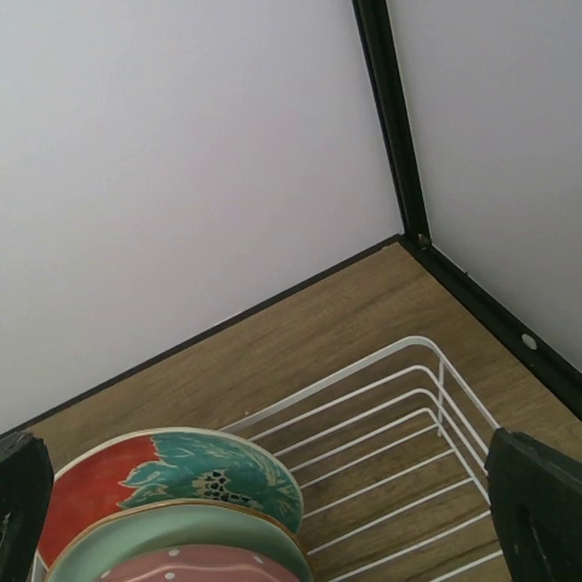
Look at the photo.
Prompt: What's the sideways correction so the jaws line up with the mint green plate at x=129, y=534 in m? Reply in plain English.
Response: The lateral move that lines the hand up with the mint green plate at x=129, y=534 is 0.092 m left.

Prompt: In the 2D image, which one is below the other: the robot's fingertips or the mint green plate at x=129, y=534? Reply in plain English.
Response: The mint green plate at x=129, y=534 appears below the robot's fingertips in the 2D image.

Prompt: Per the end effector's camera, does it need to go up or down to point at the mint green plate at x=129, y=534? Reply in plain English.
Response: In the wrist camera frame, the gripper points at the mint green plate at x=129, y=534 by going down.

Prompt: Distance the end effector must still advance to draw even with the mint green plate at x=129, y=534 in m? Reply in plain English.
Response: Looking down the gripper's axis, the fingertips are behind the mint green plate at x=129, y=534 by 0.145 m.

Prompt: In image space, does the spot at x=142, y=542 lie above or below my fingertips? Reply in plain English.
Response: The spot at x=142, y=542 appears below the fingertips in the image.

